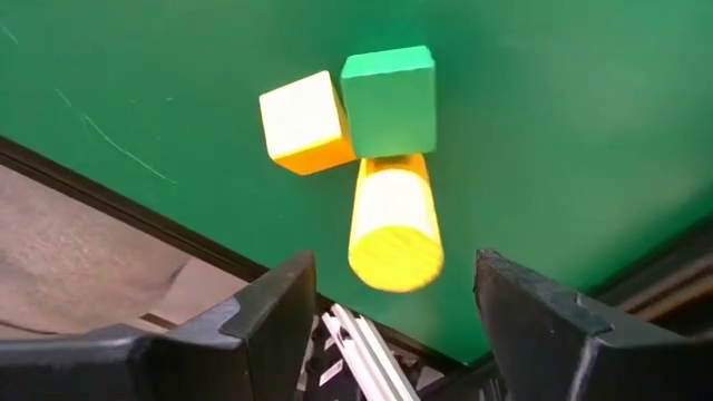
<question>Is the yellow cylinder within a radius of 1 inch around the gripper fingertips?</question>
<answer>yes</answer>
<question>How much should the hand move in the plane at right angles to the fingers to point right at the green cube located at (388,100)?</question>
<answer>left 0.1 inches and up 1.7 inches</answer>
<question>Is the gripper currently to the right of the yellow cube located at (303,123), so that it must move left?</question>
<answer>yes</answer>
<question>How far does the hand have to reach forward to get level with the yellow cube located at (303,123)?</question>
<answer>2.0 inches</answer>
